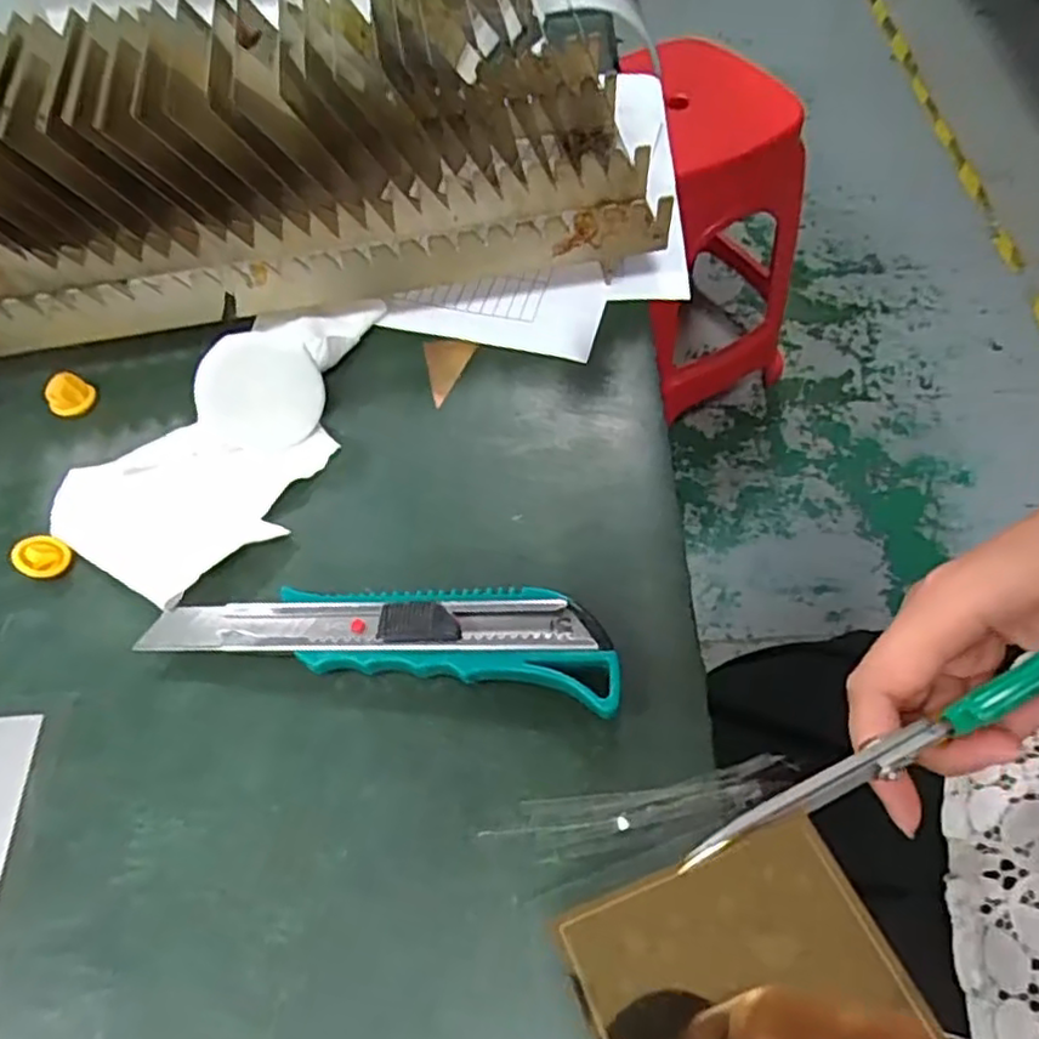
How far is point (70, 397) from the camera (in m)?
0.360
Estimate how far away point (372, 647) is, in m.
0.283
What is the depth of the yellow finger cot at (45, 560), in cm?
31.9
